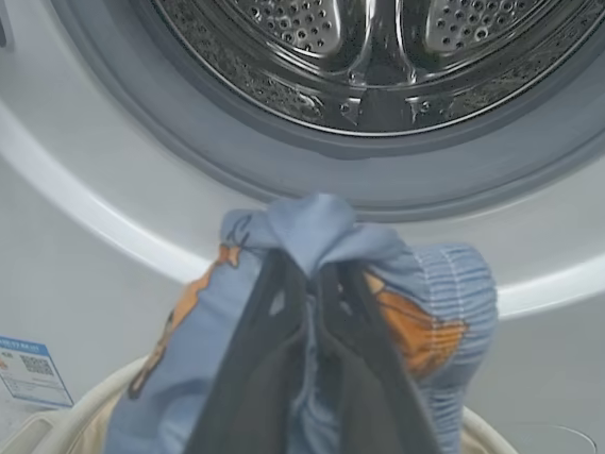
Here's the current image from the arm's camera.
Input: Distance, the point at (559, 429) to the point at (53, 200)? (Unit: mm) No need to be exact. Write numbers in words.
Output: Four hundred twenty-five millimetres
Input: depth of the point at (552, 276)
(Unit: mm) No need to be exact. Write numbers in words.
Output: Three hundred thirty-eight millimetres
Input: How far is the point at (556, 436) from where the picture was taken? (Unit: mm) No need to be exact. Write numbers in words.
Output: Four hundred thirty-eight millimetres
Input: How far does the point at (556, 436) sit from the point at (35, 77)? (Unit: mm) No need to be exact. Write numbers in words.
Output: Four hundred seventy-two millimetres
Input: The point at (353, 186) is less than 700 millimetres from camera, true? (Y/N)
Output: Y
